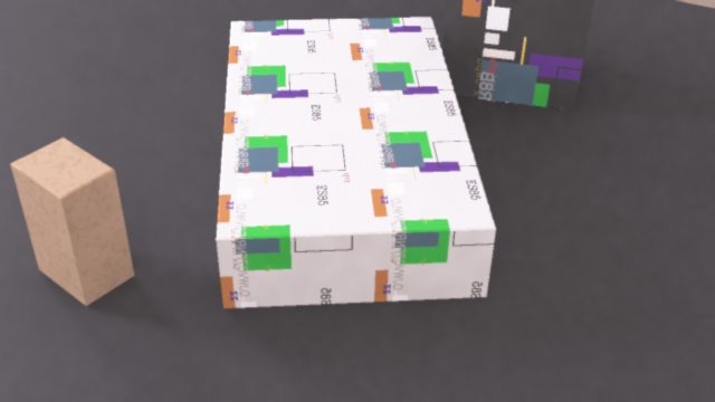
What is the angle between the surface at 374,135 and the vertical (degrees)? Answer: 90
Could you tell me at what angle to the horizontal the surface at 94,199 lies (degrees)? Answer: 90
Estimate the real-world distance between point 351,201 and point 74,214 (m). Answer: 0.133
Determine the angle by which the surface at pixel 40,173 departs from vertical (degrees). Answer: 89
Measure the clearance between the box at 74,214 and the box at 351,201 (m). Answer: 0.048
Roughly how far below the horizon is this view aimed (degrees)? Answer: 38
